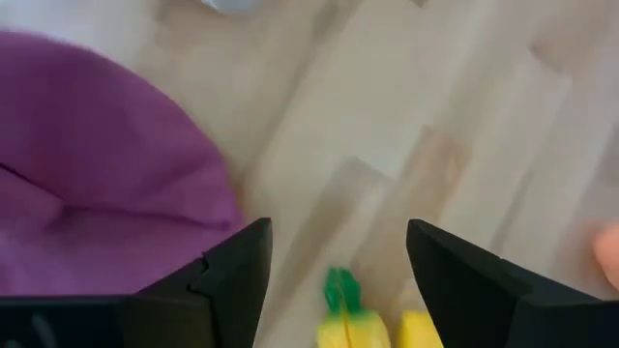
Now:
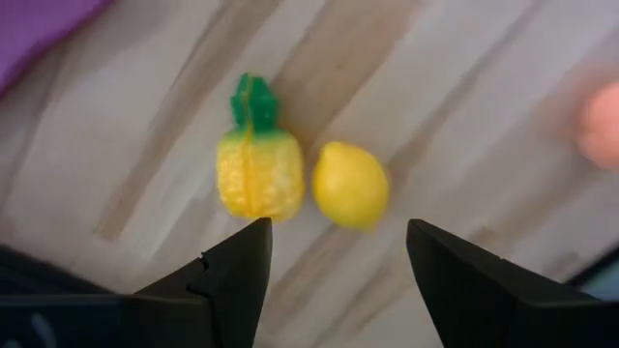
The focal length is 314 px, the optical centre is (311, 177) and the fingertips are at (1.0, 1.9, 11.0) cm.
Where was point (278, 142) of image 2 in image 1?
[370, 321]
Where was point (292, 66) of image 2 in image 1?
[362, 254]
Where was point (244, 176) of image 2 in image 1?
out of view
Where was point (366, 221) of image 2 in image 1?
out of view
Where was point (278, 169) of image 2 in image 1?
[375, 345]
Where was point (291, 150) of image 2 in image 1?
[380, 325]
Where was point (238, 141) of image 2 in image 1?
[339, 326]
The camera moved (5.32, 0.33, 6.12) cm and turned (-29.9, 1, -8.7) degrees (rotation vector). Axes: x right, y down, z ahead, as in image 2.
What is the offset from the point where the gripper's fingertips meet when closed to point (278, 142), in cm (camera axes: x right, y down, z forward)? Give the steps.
Same point in image 1: (370, 321)
Lens distortion: small
Without the rotation = (370, 321) rotated by (29.9, -1, 8.7) degrees = (351, 155)
Disparity in x = 351 − 278 = 73 px
Pixels from centre = 351 − 311 = 40 px
Depth = (focal length × move right − pixels from centre × move ahead) / disparity = (314 × 5.32 − 40 × 6.12) / 73 = (1670.48 − 244.8) / 73 = 1425.68 / 73 = 19.5 cm
Right of the camera = (x − centre x) × depth / focal length = (278 − 311) × 19.5 / 314 = -2.0 cm
Down from the camera = (y − centre y) × depth / focal length = (142 − 177) × 19.5 / 314 = -2.2 cm
From the fingertips = (right, down, depth) − fingertips = (-2.0, -2.2, 19.5) − (1.0, 1.9, 11.0) = (-3.0, -4.1, 8.5) cm
Would the fingertips close on that exact spot? no
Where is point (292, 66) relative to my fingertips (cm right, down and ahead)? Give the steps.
Same point in image 1: (362, 254)
Lens distortion: small
Without the rotation = (362, 254) rotated by (29.9, -1, 8.7) degrees = (357, 94)
Disparity in x = 357 − 292 = 65 px
Pixels from centre = 357 − 311 = 46 px
Depth = (focal length × move right − pixels from centre × move ahead) / disparity = (314 × 5.32 − 46 × 6.12) / 65 = (1670.48 − 281.52) / 65 = 1388.96 / 65 = 21.4 cm
Right of the camera = (x − centre x) × depth / focal length = (292 − 311) × 21.4 / 314 = -1.3 cm
Down from the camera = (y − centre y) × depth / focal length = (66 − 177) × 21.4 / 314 = -7.6 cm
From the fingertips = (right, down, depth) − fingertips = (-1.3, -7.6, 21.4) − (1.0, 1.9, 11.0) = (-2.3, -9.5, 10.4) cm
Would the fingertips close on that exact spot? no
